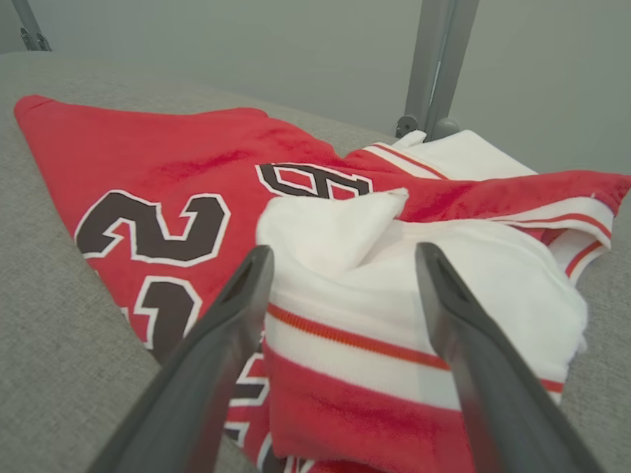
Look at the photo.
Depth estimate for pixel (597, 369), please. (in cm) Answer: About 14.6 cm.
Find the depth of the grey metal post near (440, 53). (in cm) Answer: About 50.2 cm.
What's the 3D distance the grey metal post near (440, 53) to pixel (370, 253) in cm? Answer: About 48.1 cm.
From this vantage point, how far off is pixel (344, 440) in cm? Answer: About 9.8 cm.
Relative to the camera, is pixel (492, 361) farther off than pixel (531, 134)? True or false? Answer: False.
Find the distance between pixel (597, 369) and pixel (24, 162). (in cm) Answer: About 34.7 cm.
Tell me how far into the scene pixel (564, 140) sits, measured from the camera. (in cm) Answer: About 49.4 cm.
